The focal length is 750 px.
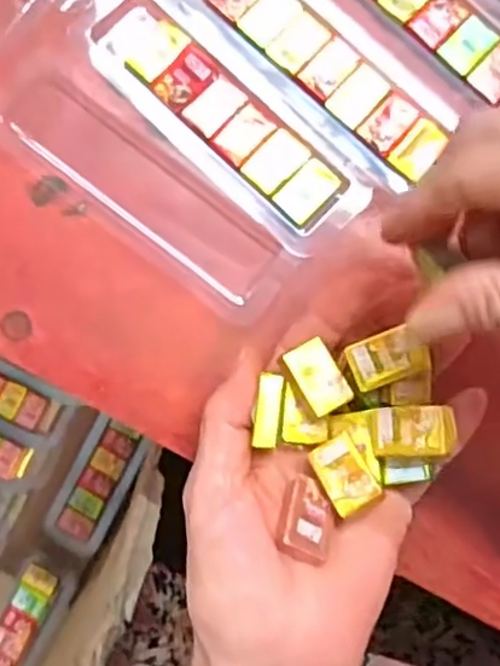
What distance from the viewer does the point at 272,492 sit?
0.265 metres

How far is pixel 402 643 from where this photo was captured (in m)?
0.403

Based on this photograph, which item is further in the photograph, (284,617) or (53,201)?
(53,201)

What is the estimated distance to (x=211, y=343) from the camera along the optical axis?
29.7 cm

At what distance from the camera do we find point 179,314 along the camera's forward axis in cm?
29.7

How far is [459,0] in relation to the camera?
0.317 m

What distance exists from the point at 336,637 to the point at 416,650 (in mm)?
162

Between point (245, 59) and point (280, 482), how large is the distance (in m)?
0.170

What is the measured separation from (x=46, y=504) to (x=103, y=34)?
16.79 inches

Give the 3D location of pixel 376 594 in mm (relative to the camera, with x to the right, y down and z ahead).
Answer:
(42, 87, 262)

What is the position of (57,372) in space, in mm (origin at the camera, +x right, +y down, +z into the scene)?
(-76, 15, 294)

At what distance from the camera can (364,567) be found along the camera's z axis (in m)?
0.263

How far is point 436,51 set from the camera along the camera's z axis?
0.314m

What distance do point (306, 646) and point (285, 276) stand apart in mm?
132

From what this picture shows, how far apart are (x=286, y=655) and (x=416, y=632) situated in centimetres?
18.7

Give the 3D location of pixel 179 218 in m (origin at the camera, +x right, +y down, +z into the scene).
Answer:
(-0.029, -0.047, 0.302)

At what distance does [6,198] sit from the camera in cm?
29.7

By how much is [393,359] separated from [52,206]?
0.148 m

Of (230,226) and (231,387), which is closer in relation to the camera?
(231,387)

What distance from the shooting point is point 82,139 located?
30.0 cm

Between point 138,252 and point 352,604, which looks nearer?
point 352,604
